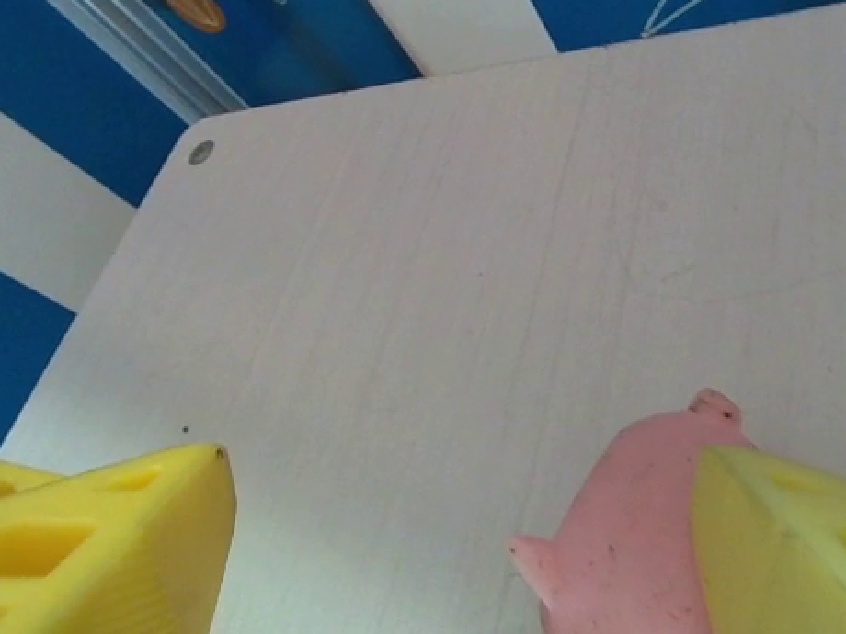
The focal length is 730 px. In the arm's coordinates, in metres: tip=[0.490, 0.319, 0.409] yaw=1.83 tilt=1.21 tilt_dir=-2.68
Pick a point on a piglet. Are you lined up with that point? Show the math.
Piglet: pixel (617, 588)
Spot straight below the gripper: (580, 561)
Offset right in the picture ≈ 0.015 m
Offset up in the picture ≈ -0.011 m
Picture right, in the arm's axes = (cos(yaw), sin(yaw)) = (cos(1.83), sin(1.83)) = (-0.256, 0.967)
Picture up, in the arm's axes = (-sin(yaw), cos(yaw)) = (-0.967, -0.256)
Move = offset right × picture right + offset up × picture up = 0.015 × (-0.256, 0.967) + (-0.011) × (-0.967, -0.256) = (0.007, 0.017) m
Target = tip + move = (0.490, 0.319) + (0.007, 0.017) = (0.497, 0.336) m
Distance to move = √(0.007² + 0.017²) = 0.018 m
Lined up (within 0.02 m)? 0.018 < 0.02, so yes
